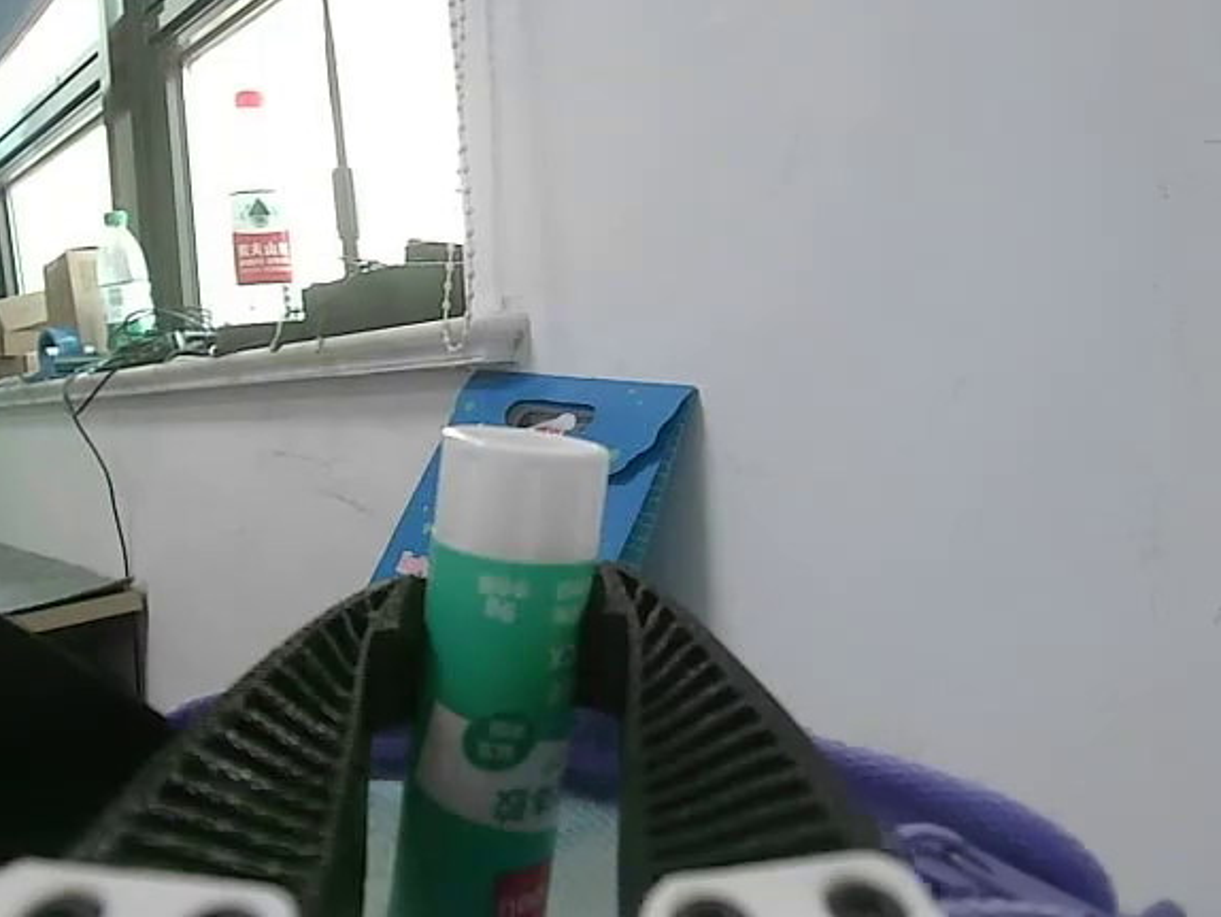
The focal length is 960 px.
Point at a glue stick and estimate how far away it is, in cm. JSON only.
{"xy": [520, 492], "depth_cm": 10.1}
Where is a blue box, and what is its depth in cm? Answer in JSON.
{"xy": [637, 418], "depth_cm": 52.9}
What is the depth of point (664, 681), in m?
0.104
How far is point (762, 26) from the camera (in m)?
0.484
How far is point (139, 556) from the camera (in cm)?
114.4
